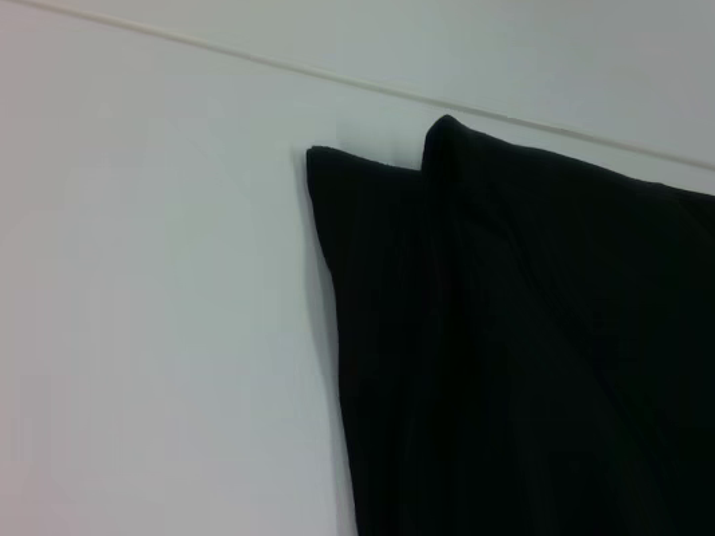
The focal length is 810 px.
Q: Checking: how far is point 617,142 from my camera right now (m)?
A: 0.390 meters
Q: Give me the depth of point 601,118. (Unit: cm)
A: 39.6 centimeters
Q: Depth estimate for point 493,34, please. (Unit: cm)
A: 40.3 centimeters
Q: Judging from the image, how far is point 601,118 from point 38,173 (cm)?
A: 26.6 centimeters
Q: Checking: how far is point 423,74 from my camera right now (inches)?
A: 14.0 inches
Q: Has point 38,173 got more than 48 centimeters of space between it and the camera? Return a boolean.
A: False
